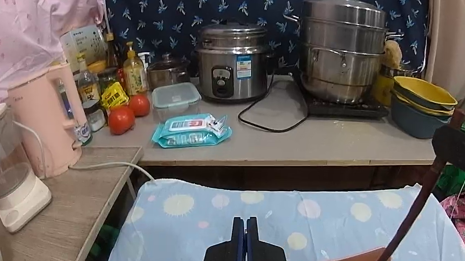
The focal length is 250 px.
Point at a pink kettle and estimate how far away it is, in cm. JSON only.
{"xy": [48, 122], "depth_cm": 43.6}
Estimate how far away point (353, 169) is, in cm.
69.0
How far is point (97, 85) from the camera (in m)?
0.77
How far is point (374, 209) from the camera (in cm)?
46.5
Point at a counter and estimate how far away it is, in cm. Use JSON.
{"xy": [326, 143], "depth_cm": 63.5}
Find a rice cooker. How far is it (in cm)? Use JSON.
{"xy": [231, 65], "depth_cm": 74.8}
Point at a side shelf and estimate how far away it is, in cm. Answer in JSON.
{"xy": [52, 220], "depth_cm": 37.2}
